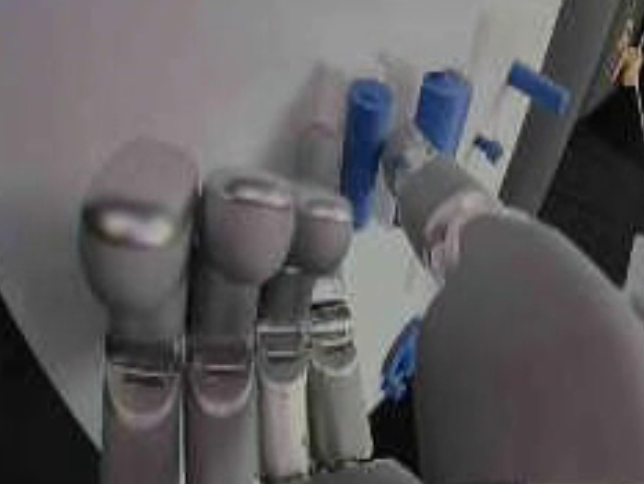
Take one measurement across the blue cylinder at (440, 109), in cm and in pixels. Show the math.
Physical size ≈ 2.1 cm
Edges: (417, 104), (466, 115)
Size in the image = √((466 − 417)² + (115 − 104)²) = 50 px
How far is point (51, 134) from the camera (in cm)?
6.9
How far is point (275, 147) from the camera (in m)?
0.127
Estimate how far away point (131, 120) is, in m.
0.085
